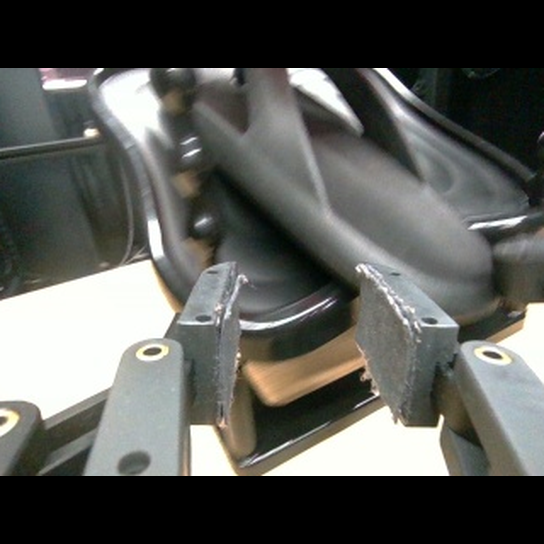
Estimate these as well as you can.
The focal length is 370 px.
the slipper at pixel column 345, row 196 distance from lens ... 20cm
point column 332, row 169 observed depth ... 21cm
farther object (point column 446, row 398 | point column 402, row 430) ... point column 402, row 430
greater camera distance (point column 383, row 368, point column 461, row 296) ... point column 461, row 296
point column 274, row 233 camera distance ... 21cm
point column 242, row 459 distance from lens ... 21cm
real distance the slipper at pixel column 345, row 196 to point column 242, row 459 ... 16cm
